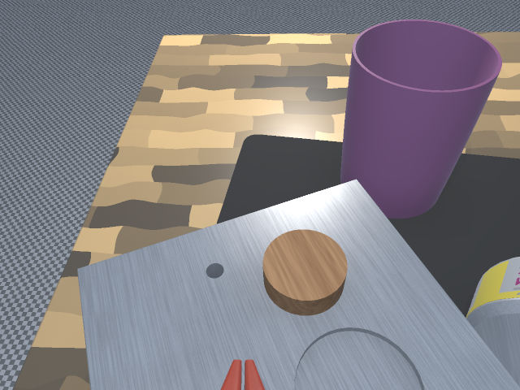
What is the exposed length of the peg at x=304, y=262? 1.3 cm
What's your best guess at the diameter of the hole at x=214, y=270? 0.8 cm
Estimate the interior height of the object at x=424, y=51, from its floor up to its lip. 10.2 cm
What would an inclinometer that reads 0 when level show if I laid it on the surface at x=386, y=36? 89°
